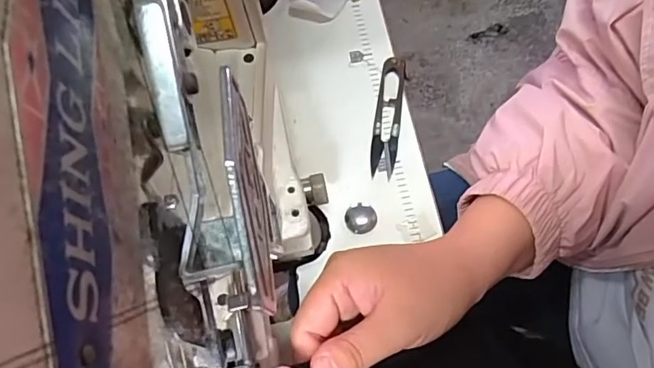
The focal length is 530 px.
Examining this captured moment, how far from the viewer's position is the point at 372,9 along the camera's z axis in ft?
1.554

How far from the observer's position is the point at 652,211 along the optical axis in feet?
1.012

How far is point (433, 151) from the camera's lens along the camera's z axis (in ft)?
4.305

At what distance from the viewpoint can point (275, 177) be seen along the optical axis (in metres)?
0.329

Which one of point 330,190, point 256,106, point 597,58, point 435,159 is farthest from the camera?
point 435,159

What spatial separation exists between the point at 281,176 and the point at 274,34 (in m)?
0.187

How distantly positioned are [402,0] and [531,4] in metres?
0.363

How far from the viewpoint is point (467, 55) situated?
4.599 ft

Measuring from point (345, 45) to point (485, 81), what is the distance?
100.5 cm

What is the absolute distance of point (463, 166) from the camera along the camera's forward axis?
564 mm

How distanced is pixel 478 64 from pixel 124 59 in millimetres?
1358

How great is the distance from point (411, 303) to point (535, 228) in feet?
0.329

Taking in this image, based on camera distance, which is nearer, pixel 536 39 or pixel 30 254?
pixel 30 254

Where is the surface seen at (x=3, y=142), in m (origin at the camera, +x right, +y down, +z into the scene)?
(-0.047, -0.006, 0.081)

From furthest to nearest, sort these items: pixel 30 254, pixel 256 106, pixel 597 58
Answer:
pixel 597 58
pixel 256 106
pixel 30 254

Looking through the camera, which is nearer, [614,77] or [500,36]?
[614,77]

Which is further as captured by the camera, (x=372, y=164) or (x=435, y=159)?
(x=435, y=159)

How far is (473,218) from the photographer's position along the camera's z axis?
332 mm

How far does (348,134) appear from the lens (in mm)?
432

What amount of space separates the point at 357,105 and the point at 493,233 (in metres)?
0.173

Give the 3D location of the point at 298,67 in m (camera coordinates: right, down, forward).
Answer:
(-0.023, -0.100, 0.459)

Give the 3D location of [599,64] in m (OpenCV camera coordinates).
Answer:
(0.191, -0.084, 0.357)

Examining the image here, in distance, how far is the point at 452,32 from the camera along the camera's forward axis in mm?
1453
